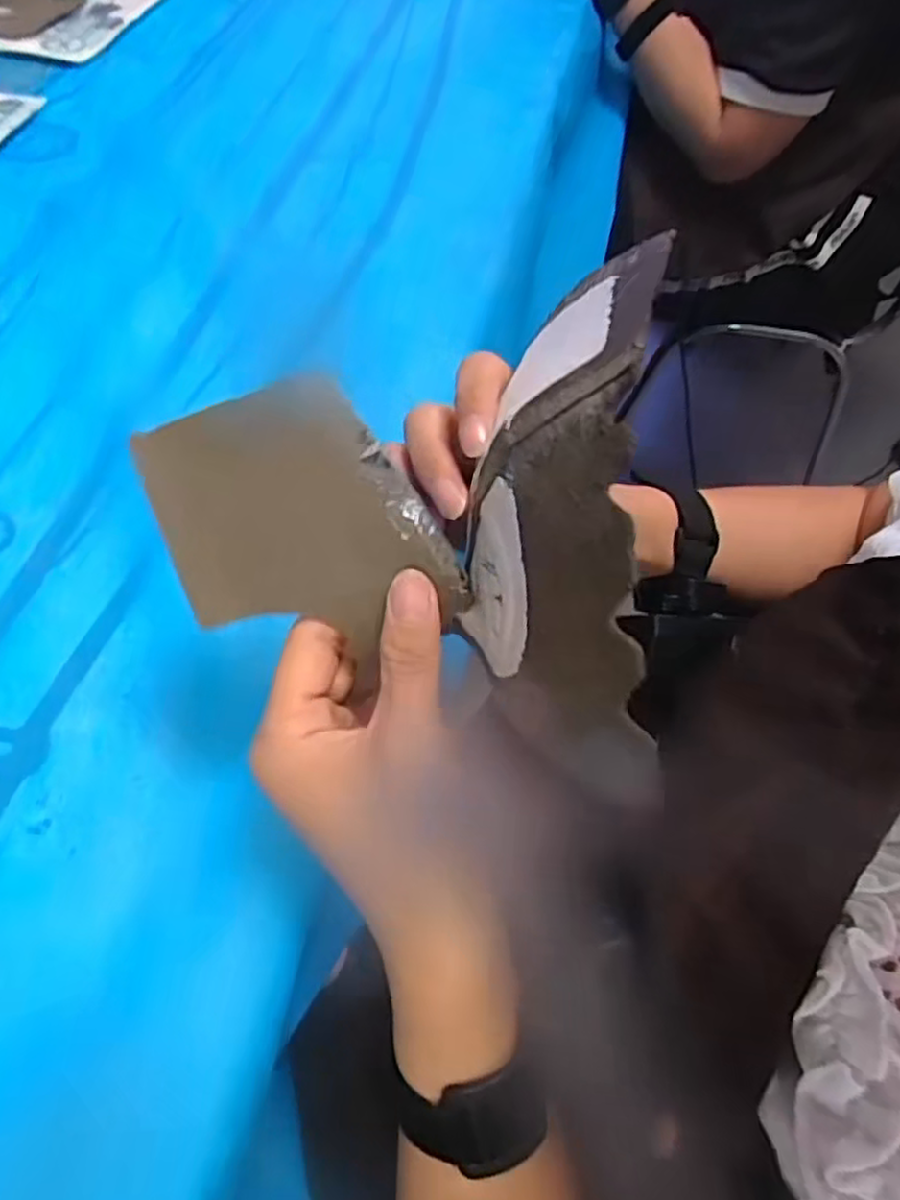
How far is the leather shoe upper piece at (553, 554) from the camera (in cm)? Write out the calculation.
Opposite edges: (639, 244), (621, 804)
True size ≈ 18.4 cm
Size in the image = √((639 − 621)² + (804 − 244)²) = 560 px
Focal length ≈ 730 px
Distance = focal length × true size / size in the image = 730 × 18.4 / 560 = 24.0 cm
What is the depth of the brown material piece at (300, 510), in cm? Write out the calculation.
Opposite edges: (265, 386), (361, 644)
True size ≈ 9.8 cm
Size in the image = √((361 − 265)² + (644 − 386)²) = 275 px
Distance = focal length × true size / size in the image = 730 × 9.8 / 275 = 26.0 cm
